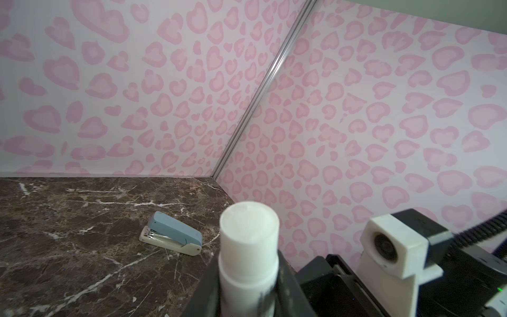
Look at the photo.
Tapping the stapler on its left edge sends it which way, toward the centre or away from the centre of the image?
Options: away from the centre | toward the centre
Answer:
toward the centre
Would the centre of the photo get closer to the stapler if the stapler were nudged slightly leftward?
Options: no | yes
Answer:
no
